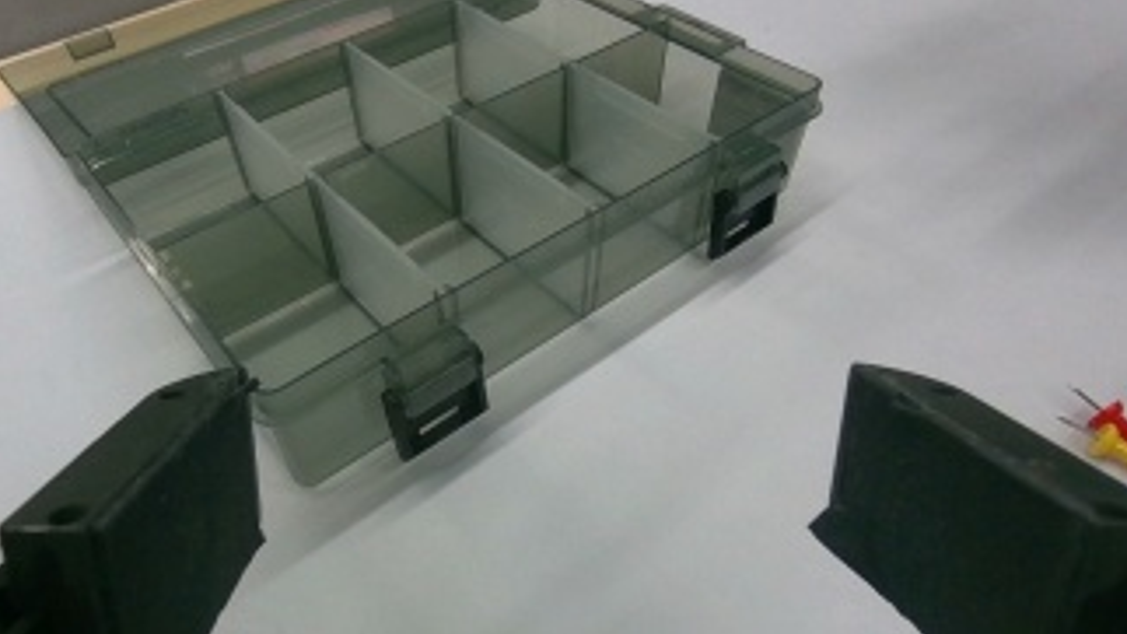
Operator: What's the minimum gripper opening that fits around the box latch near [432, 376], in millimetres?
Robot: 26 millimeters
